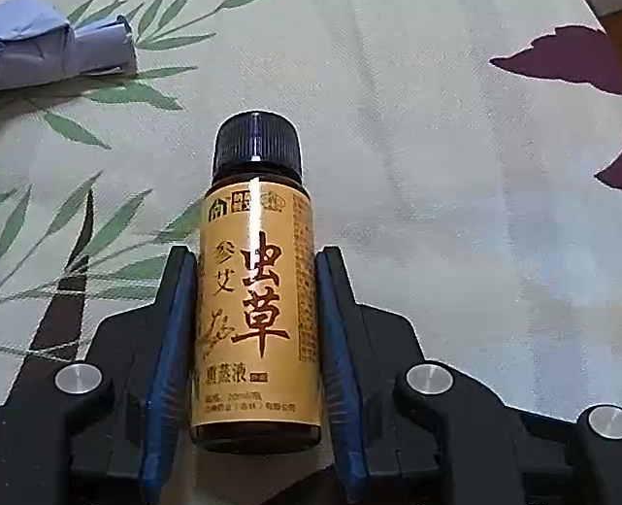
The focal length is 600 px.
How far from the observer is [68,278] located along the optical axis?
0.434 ft

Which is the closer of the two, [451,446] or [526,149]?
[451,446]

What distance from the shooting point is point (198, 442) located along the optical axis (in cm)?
10.5

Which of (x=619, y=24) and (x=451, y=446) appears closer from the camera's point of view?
(x=451, y=446)

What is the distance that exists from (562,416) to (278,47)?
0.404ft

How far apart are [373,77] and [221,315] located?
0.278 feet

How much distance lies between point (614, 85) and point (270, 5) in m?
0.11

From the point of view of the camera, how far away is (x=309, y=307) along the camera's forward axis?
11.0 centimetres

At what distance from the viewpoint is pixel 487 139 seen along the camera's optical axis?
14.8cm

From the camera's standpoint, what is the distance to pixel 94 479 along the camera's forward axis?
7.0cm

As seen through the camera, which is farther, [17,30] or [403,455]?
[17,30]

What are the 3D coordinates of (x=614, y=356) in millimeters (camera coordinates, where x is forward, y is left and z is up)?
(123, -69, -27)

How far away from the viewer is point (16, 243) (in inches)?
5.38

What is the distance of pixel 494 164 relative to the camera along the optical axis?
145 millimetres

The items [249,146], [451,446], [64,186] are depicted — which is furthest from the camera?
[64,186]

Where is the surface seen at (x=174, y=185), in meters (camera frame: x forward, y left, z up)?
(0.143, 0.033, 0.016)

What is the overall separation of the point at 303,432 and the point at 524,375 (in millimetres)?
50

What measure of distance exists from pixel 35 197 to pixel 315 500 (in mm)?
100

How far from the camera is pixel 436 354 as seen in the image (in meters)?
0.12

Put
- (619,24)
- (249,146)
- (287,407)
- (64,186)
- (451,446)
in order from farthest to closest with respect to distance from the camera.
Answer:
(619,24) > (64,186) > (249,146) > (287,407) > (451,446)

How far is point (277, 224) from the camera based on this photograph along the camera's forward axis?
0.11 meters

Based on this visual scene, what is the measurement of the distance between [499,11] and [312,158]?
0.08 meters

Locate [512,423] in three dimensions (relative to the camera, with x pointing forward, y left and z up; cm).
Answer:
(8.1, -2.9, -2.6)
